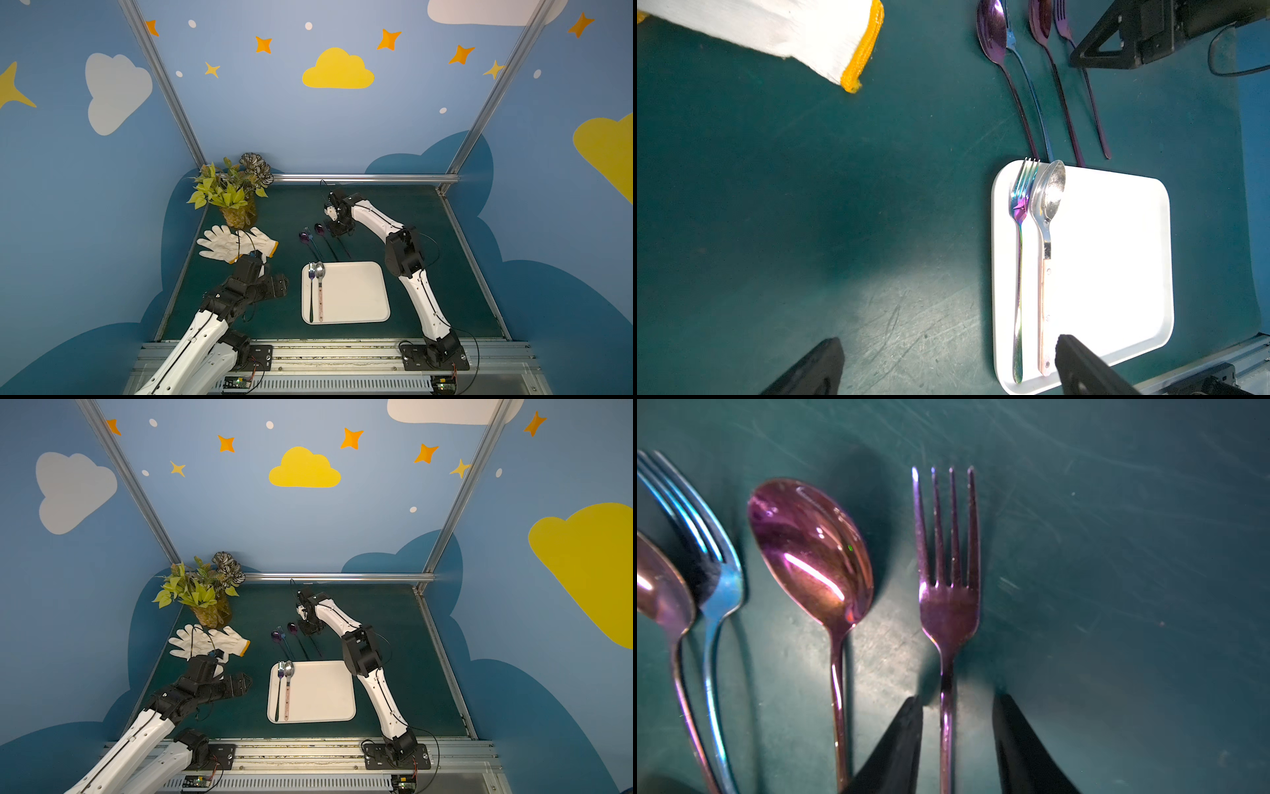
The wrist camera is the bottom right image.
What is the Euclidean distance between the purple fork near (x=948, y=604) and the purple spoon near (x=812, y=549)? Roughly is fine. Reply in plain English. 5 centimetres
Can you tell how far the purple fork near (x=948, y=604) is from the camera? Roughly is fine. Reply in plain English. Roughly 8 centimetres.
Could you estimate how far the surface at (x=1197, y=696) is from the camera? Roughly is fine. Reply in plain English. 9 centimetres from the camera.
